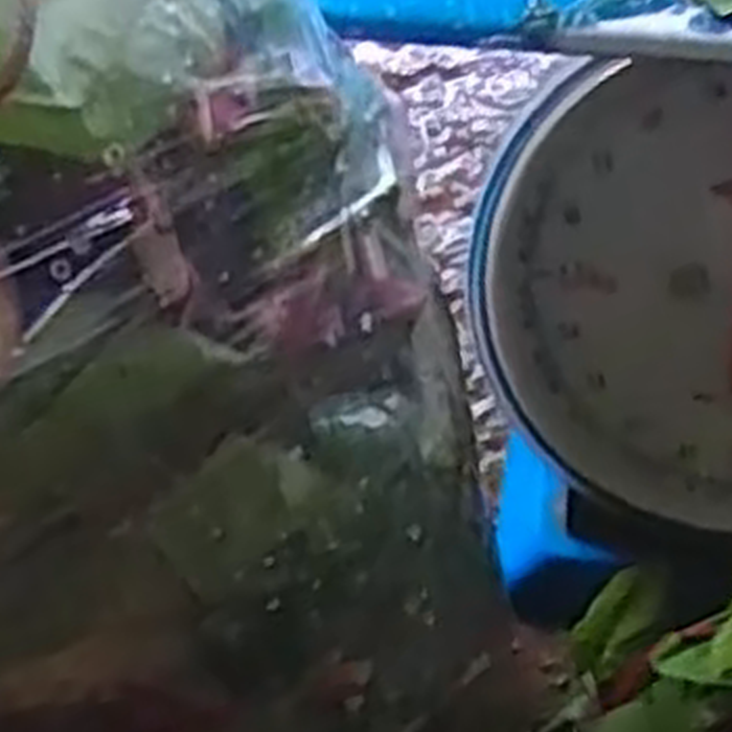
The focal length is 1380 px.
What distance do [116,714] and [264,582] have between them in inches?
1.80

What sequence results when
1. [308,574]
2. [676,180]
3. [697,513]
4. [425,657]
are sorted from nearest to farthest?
[308,574] < [425,657] < [676,180] < [697,513]

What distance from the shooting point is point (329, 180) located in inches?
10.06

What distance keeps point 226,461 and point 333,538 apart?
0.051 m

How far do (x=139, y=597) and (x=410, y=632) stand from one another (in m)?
0.117

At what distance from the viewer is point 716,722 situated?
0.449 meters

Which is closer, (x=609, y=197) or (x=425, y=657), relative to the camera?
(x=425, y=657)

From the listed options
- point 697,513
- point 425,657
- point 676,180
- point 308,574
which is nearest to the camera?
point 308,574

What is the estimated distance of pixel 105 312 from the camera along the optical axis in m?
0.221

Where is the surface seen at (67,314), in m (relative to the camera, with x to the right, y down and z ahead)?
(-0.045, -0.008, 0.218)

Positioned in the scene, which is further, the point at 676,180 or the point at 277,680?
the point at 676,180

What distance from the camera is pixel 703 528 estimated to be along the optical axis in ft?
1.743

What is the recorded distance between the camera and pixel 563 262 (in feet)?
1.645

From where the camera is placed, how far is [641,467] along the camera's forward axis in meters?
0.532

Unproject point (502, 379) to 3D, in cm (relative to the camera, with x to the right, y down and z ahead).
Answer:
(5.3, 0.5, 52.8)

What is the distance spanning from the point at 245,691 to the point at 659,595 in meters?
0.253

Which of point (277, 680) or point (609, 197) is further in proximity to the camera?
point (609, 197)

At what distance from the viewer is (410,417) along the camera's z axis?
333mm

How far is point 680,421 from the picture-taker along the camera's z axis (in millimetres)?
522

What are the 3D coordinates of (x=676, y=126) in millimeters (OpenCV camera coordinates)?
(106, -82, 467)

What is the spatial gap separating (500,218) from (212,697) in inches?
9.13

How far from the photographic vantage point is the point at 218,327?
0.804 ft

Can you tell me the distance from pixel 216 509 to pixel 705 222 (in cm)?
26.3
